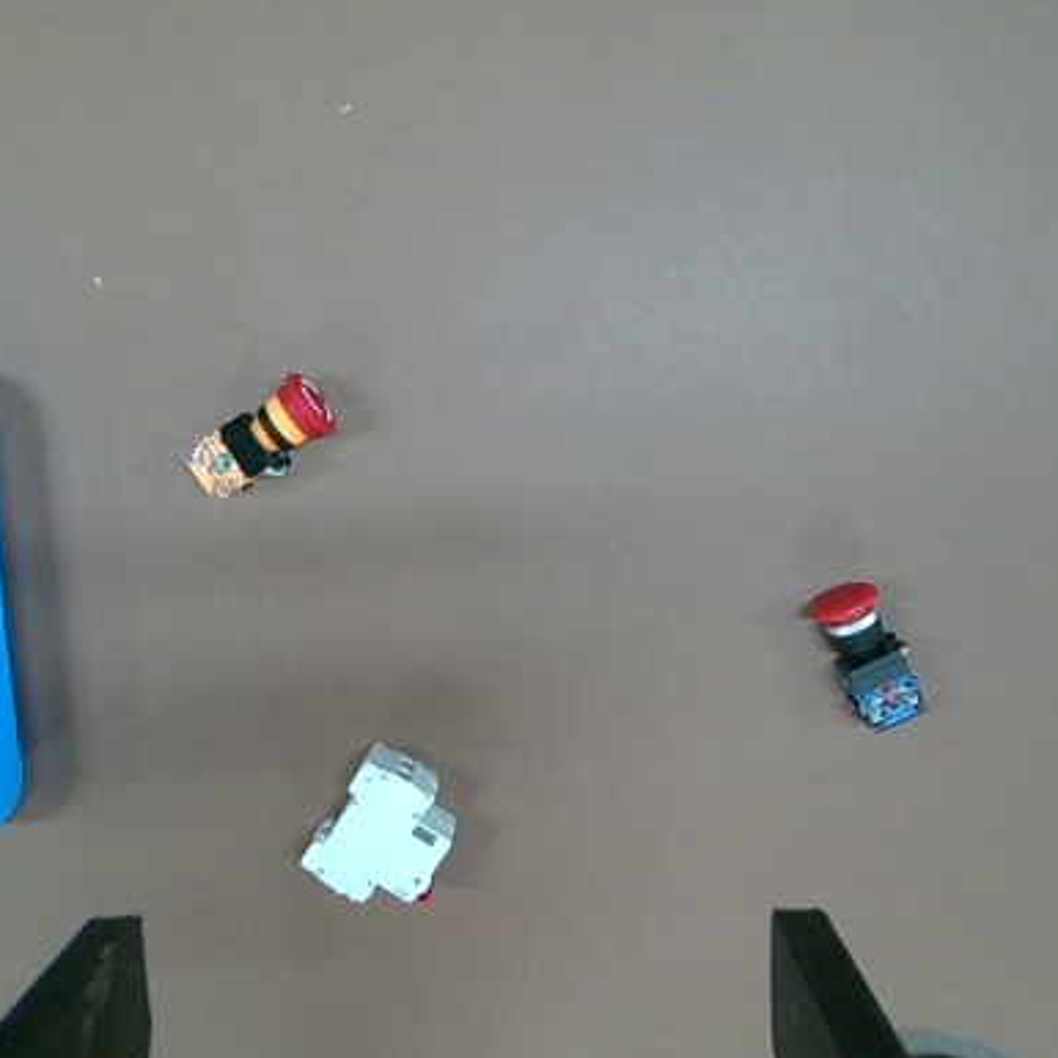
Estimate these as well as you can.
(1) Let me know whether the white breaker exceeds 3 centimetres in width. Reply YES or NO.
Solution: YES
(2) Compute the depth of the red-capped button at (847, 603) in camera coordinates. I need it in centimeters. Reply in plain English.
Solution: The red-capped button at (847, 603) sits about 57.1 centimetres away.
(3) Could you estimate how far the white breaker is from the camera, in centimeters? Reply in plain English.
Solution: I'd say 59.4 centimetres.
